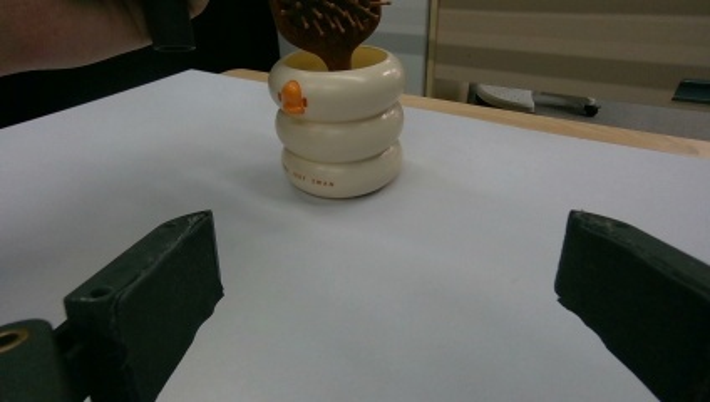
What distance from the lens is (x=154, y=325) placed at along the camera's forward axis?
0.06 m

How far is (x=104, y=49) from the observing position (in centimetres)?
21.3

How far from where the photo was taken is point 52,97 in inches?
34.07

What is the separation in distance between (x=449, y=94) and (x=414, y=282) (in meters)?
1.66

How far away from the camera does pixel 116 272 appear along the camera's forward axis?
0.06 metres

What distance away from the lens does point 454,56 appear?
1.43 m

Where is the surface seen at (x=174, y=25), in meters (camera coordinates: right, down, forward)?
(-0.111, -0.108, 0.224)

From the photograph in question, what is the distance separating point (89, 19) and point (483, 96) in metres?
1.96

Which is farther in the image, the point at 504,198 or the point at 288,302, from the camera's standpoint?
the point at 504,198

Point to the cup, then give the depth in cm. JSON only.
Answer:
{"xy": [340, 126], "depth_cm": 25.7}

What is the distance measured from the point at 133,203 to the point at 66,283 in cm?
8.8

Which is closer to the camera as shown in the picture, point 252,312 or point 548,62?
point 252,312

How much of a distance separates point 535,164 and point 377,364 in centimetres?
23.8

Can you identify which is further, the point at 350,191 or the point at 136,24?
the point at 350,191

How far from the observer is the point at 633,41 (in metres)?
1.10

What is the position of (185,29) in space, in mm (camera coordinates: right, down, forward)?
(-107, -108, 228)

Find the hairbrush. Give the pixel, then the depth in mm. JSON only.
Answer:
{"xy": [325, 27], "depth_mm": 249}

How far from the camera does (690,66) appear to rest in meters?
1.07

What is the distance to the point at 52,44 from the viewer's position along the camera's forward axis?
19.3cm
